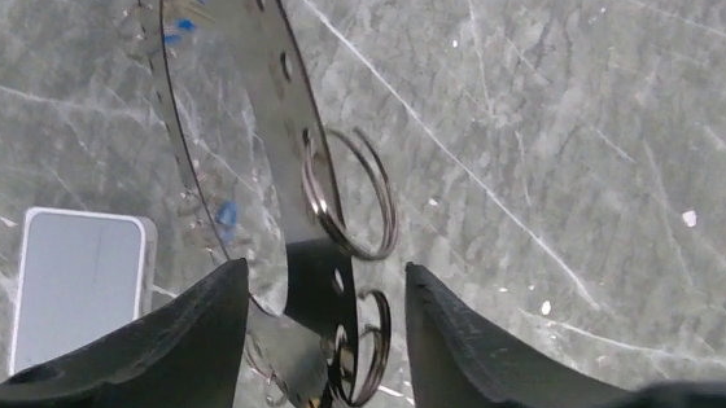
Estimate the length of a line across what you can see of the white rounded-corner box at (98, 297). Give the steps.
Physical size ≈ 7.2 cm
Edge pixels: (19, 289), (149, 303)
Apparent size = √((149 − 19)² + (303 − 289)²) = 131 px
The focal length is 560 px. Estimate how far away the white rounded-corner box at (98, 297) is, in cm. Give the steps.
Distance = focal length × physical size ÷ apparent size = 560 × 7.2 ÷ 131 = 30.8 cm
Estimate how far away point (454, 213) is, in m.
0.344
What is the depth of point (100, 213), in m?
0.318
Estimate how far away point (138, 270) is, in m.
0.317
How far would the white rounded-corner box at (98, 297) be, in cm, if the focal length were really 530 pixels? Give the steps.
Distance = focal length × physical size ÷ apparent size = 530 × 7.2 ÷ 131 = 29.1 cm
